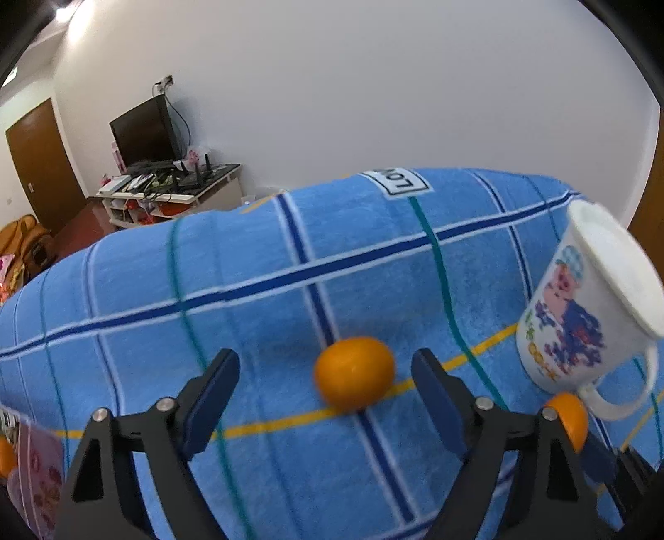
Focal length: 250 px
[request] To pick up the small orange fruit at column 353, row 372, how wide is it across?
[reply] 1.5 inches
